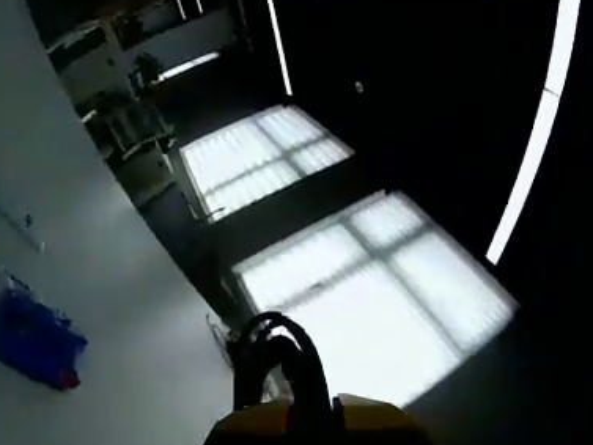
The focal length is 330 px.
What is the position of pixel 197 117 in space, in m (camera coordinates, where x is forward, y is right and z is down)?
(4.973, -1.586, -1.696)

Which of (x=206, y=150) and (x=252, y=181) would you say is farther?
(x=206, y=150)

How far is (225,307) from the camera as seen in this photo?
245.7 cm

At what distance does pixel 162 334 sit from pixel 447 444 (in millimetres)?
1915

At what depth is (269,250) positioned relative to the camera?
9.728 ft

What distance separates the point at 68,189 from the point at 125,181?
2.896 meters

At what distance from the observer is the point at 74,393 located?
278 millimetres

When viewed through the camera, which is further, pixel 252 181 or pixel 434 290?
pixel 252 181

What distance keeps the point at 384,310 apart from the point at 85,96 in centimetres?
316.4

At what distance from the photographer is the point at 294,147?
13.183 feet

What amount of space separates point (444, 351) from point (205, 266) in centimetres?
185.6

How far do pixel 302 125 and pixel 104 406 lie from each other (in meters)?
4.313

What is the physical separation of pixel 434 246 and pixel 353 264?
2.477 feet

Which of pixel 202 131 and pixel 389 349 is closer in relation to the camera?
pixel 389 349

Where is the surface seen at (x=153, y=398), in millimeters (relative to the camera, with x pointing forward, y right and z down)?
(466, -247, 290)

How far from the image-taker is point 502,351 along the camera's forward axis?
1932 mm

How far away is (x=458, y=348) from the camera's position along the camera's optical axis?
6.866ft

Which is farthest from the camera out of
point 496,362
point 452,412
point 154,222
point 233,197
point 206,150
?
point 206,150

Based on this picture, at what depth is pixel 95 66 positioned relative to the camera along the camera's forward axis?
7.530 feet

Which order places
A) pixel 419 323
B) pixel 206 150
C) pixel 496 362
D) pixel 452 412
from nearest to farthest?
pixel 452 412 < pixel 496 362 < pixel 419 323 < pixel 206 150

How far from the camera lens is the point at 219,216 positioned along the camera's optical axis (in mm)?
3342

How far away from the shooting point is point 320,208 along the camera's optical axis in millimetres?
3213

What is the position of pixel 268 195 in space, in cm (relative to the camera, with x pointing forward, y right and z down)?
(343.0, -29.3, -27.8)
